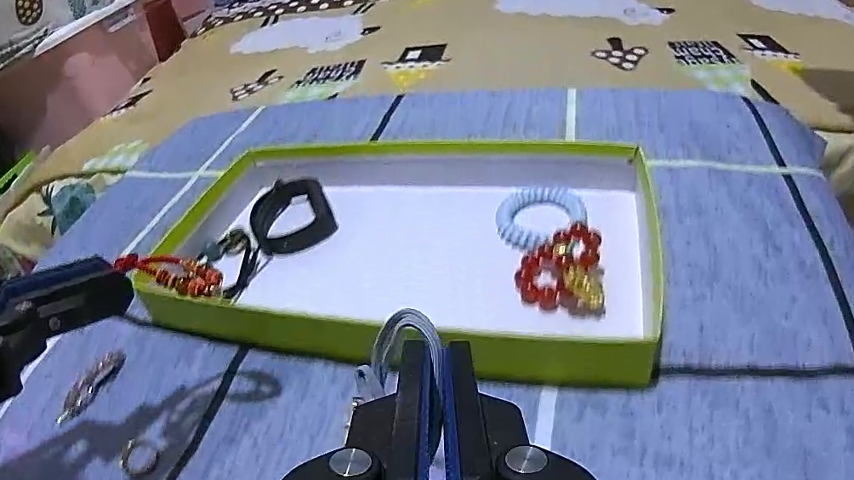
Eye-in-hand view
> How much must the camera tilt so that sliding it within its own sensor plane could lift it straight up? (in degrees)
39
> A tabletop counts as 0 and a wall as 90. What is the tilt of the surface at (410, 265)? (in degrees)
1
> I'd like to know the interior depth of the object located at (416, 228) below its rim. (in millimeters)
29
